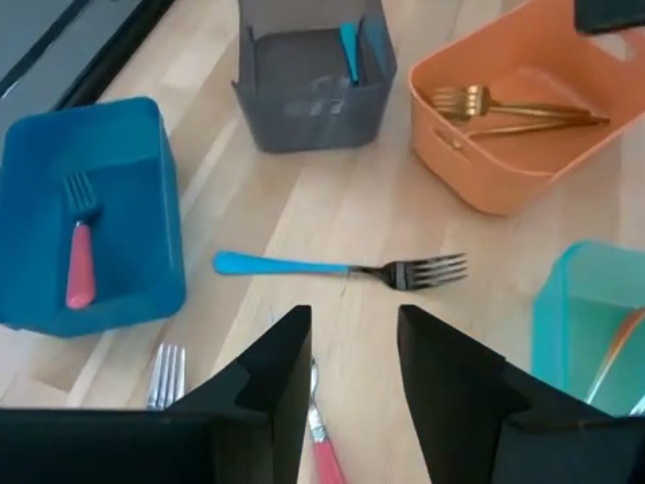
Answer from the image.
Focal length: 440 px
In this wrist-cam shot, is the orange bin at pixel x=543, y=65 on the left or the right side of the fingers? right
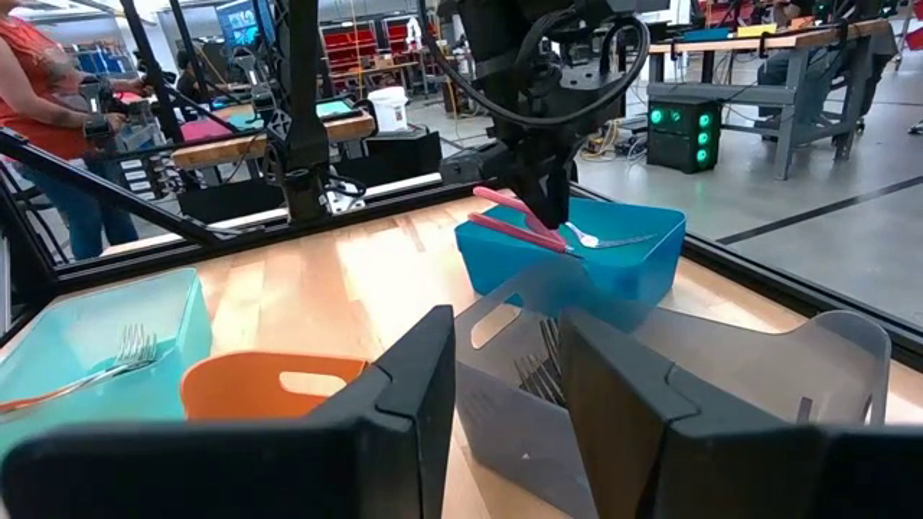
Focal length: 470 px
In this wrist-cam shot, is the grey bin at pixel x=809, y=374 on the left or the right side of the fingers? right
